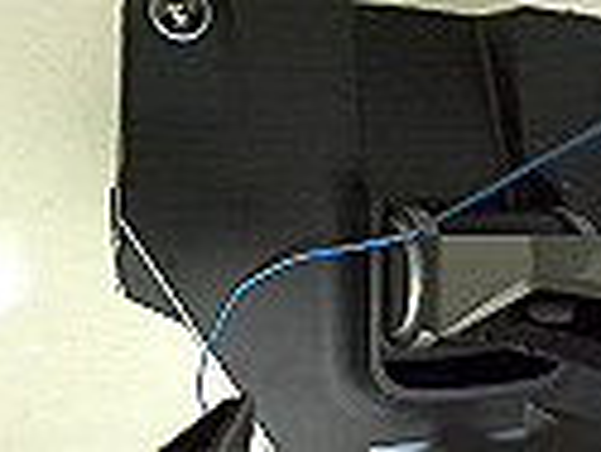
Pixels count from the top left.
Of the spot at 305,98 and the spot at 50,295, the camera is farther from the spot at 50,295.
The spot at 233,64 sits 0.412 meters from the camera.
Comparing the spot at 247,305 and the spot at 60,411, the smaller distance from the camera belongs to the spot at 247,305.
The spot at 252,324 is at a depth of 0.379 meters.
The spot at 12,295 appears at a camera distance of 0.634 meters.
